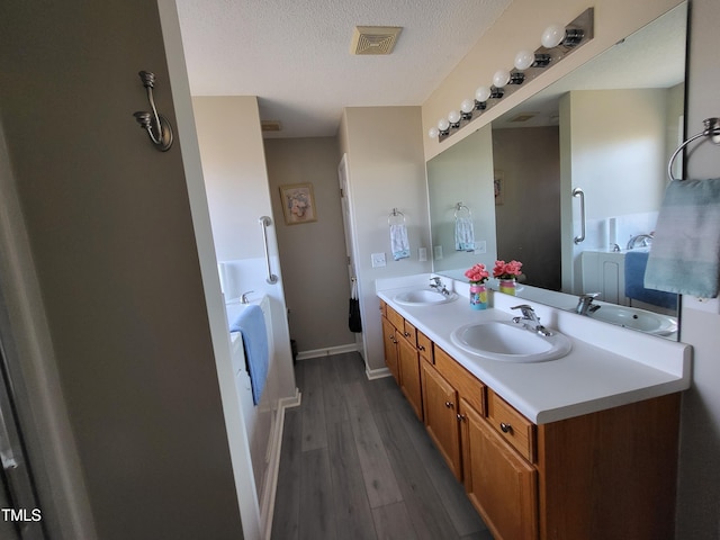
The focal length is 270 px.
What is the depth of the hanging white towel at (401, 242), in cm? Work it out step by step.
Edge pixels: (397, 223), (401, 259)
Actual size: about 32.3 cm
Size in the image = sqrt((401 - 397)^2 + (259 - 223)^2) = 36 px
Distance = focal length * actual size / size in the image = 270 * 32.3 / 36 = 242.2 cm
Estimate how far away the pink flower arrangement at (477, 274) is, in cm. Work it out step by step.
Edge pixels: (468, 280), (486, 268)
Actual size: about 13.8 cm
Size in the image = sqrt((486 - 468)^2 + (280 - 268)^2) = 22 px
Distance = focal length * actual size / size in the image = 270 * 13.8 / 22 = 169.4 cm
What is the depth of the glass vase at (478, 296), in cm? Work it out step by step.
Edge pixels: (478, 283), (478, 310)
Actual size: about 16.3 cm
Size in the image = 310 - 283 = 27 px
Distance = focal length * actual size / size in the image = 270 * 16.3 / 27 = 163.0 cm
